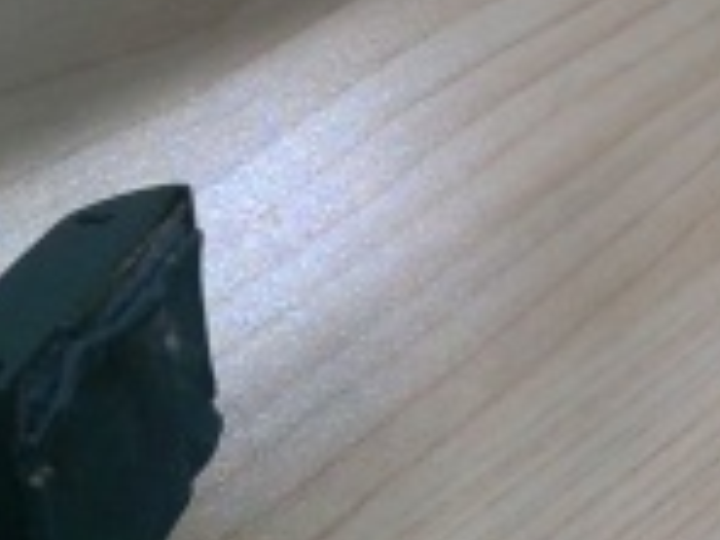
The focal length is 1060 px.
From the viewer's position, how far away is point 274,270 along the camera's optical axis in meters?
0.14

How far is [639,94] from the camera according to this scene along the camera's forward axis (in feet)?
0.54

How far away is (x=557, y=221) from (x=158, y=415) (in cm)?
7.5

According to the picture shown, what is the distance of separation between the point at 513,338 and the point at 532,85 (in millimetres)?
42

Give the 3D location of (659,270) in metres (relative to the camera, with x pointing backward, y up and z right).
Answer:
(-0.153, 0.000, 0.045)

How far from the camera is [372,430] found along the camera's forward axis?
0.14 metres

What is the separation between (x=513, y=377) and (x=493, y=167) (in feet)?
0.10

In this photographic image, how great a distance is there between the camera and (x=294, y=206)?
0.14 meters

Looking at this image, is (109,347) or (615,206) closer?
(109,347)

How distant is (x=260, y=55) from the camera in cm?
15.2

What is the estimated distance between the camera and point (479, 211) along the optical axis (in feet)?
0.49

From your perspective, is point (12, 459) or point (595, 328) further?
point (595, 328)

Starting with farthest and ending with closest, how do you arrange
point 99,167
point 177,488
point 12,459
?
point 99,167
point 177,488
point 12,459

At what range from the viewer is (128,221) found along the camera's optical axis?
0.324ft

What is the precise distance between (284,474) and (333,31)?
65 millimetres

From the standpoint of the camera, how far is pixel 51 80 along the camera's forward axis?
145mm

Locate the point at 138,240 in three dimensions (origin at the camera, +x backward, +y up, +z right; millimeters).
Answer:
(-94, 3, -19)

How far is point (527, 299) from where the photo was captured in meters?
0.15

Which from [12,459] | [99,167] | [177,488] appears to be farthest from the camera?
[99,167]

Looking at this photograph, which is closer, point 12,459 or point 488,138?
point 12,459

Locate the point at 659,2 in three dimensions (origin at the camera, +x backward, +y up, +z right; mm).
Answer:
(-172, 45, 51)

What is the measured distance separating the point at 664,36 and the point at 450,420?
0.08 m

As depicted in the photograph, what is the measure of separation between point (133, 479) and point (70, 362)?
0.050 feet
